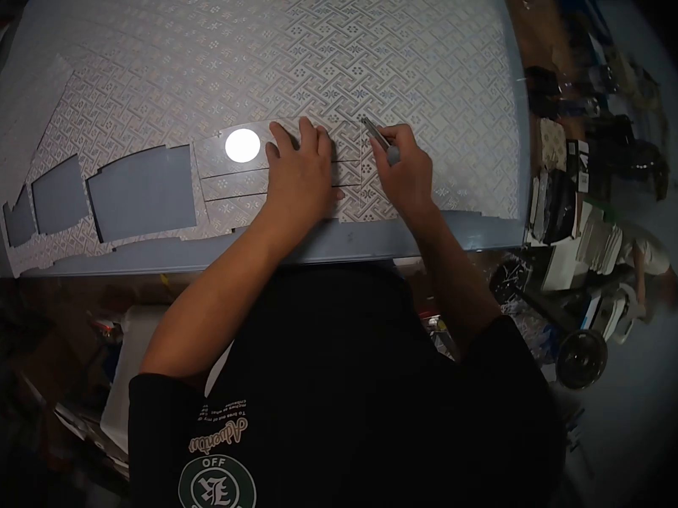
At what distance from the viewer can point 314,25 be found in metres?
0.305

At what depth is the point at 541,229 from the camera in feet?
1.529

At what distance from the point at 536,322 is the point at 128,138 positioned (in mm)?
2822

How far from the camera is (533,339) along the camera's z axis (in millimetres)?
1892

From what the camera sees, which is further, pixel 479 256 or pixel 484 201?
pixel 479 256

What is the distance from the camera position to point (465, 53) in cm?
34.5

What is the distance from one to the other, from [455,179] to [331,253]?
27.0 centimetres

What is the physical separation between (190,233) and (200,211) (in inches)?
1.72

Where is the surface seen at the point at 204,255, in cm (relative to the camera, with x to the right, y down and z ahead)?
(-23.8, 0.3, 41.9)

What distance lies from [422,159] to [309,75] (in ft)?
0.723

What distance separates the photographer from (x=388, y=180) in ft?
1.167

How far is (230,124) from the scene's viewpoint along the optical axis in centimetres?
35.0

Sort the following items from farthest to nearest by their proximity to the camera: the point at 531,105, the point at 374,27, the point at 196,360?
the point at 531,105, the point at 374,27, the point at 196,360

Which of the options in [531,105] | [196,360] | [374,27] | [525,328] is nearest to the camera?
[196,360]

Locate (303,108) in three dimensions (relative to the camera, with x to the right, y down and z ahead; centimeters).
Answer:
(-5.1, -22.7, 36.0)

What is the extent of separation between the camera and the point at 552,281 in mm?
1114

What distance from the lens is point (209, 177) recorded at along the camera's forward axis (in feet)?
1.224

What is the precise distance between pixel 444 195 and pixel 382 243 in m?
0.148

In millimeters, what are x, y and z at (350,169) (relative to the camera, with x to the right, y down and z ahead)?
(20, -135, 403)

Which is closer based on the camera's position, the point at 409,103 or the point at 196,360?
the point at 196,360

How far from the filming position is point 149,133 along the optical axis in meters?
0.325

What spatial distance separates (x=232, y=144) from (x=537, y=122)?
1.555 metres
